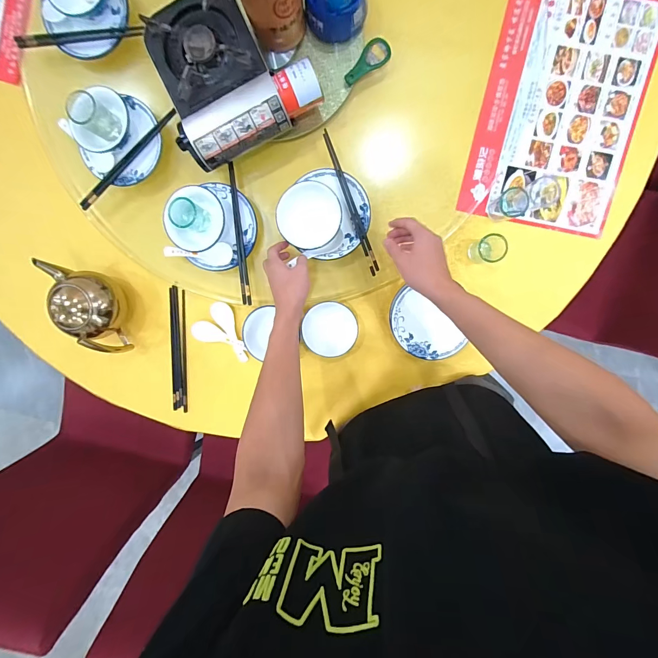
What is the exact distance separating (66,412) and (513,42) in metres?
1.524

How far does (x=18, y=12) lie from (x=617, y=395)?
1221mm

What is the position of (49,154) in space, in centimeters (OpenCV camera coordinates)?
(-58.4, -36.5, 69.2)

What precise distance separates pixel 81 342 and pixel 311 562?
23.86 inches

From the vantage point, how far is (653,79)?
2.000ft

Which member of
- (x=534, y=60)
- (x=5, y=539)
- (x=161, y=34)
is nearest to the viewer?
(x=161, y=34)

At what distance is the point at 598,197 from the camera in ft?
2.105

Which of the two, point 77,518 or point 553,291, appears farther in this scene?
point 77,518

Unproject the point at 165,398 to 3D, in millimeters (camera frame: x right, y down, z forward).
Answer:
(-359, 152, 726)

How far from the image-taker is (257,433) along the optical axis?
1.378 feet

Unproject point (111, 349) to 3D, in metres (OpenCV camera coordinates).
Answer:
(-0.456, 0.044, 0.696)

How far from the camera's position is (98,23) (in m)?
0.631

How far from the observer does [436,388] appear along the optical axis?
24.63 inches

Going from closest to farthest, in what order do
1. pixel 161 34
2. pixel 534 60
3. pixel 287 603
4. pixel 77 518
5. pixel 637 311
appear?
pixel 287 603
pixel 161 34
pixel 534 60
pixel 637 311
pixel 77 518

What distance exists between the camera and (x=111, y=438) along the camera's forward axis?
124.7cm

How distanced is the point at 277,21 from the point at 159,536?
3.693 ft

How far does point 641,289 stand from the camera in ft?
2.632

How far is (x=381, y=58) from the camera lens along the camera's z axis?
60.7 cm

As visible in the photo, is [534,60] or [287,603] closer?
[287,603]

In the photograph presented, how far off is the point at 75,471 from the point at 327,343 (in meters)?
1.099

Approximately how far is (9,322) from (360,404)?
796 millimetres

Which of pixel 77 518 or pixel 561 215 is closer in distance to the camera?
pixel 561 215

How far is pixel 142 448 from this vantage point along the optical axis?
1364 mm
